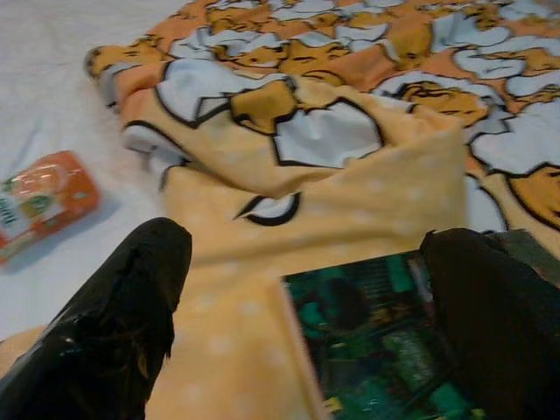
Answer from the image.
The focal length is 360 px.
Report the depth value at the spot at 297,78.
a: 20.9 cm b: 61.8 cm c: 12.1 cm d: 35.9 cm
d: 35.9 cm

Report the depth value at the spot at 484,165.
a: 60.8 cm b: 9.6 cm c: 17.8 cm d: 32.9 cm
d: 32.9 cm

Report the depth value at the spot at 308,220.
a: 21.4 cm b: 39.1 cm
a: 21.4 cm

Report the depth value at the spot at 375,87.
a: 46.9 cm b: 66.7 cm
a: 46.9 cm

Report the depth value at the spot at 398,208.
a: 13.4 cm b: 36.8 cm c: 60.8 cm d: 22.2 cm
d: 22.2 cm

Report the depth value at the spot at 325,215.
a: 21.5 cm b: 10.3 cm
a: 21.5 cm

In the actual world, the spot at 308,220 is how far from the spot at 325,215?
1.1 cm

